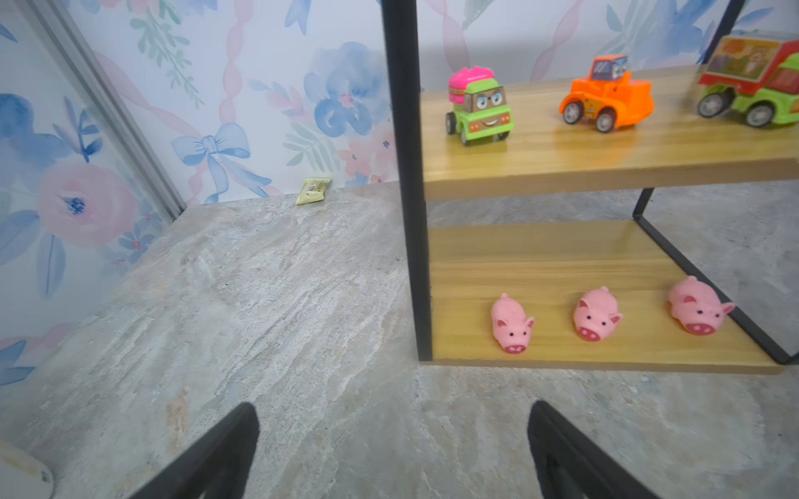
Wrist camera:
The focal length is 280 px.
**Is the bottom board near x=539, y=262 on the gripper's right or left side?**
Right

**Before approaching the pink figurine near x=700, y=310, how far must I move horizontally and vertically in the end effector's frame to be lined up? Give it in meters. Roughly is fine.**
Right 0.26 meters, down 0.06 meters

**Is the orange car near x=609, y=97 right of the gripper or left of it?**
Right

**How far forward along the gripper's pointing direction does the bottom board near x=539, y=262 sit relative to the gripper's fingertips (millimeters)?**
227 millimeters

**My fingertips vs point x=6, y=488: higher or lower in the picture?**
Higher

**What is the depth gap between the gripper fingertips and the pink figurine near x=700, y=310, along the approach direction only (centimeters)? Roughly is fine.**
13 centimeters

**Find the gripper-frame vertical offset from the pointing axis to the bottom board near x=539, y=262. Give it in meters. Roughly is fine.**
Down 0.07 meters

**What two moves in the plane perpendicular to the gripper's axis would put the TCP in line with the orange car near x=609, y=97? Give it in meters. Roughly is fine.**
Right 0.13 meters, up 0.09 meters

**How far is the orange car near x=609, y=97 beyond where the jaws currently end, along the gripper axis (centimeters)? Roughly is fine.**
13 centimeters

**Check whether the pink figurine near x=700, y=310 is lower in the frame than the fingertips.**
No

